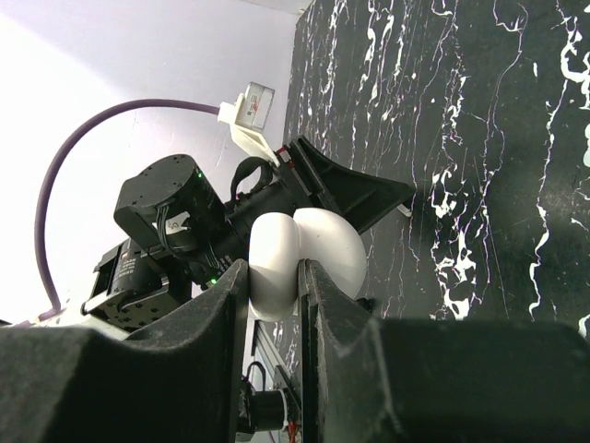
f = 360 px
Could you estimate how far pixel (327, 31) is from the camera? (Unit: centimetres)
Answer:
around 61.6 centimetres
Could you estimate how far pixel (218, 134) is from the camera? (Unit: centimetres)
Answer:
around 82.0 centimetres
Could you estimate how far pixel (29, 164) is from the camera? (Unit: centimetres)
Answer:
around 72.2 centimetres
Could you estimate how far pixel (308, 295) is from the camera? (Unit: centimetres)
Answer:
around 10.9 centimetres
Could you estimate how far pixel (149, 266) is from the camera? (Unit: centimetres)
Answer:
around 30.8 centimetres
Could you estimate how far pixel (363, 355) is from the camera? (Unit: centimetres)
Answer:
around 4.3 centimetres
